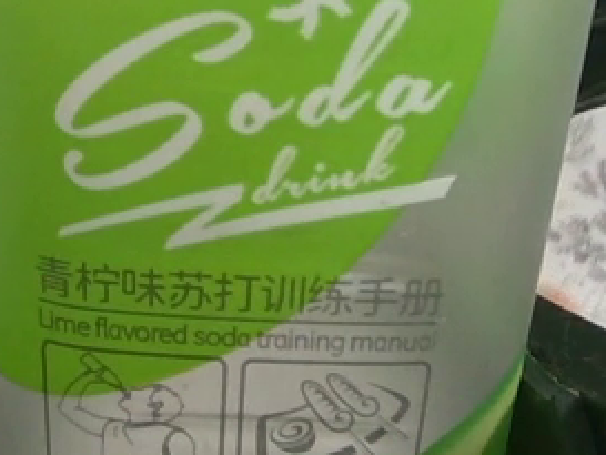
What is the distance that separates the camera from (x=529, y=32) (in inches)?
2.65

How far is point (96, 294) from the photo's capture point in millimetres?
73

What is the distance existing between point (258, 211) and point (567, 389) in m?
0.033

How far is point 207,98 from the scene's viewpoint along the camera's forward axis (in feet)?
0.213

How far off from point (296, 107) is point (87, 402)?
33mm

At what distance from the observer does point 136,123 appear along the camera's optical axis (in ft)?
0.217

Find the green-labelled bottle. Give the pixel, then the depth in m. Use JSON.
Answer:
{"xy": [256, 140], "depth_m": 0.067}

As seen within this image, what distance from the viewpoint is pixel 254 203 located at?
69 mm

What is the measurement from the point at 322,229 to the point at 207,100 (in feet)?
0.047

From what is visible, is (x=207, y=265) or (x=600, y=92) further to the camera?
(x=600, y=92)

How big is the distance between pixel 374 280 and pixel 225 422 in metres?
0.019

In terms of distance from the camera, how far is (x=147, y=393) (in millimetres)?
77

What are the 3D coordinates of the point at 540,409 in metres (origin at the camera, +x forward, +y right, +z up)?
(0.084, 0.021, -0.016)

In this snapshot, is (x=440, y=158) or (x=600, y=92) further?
(x=600, y=92)

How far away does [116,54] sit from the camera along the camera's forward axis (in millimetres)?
63

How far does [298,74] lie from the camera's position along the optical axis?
6.5 cm

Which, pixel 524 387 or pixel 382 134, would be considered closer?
pixel 382 134

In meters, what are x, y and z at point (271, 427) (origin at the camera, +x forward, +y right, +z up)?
(0.079, -0.003, -0.017)
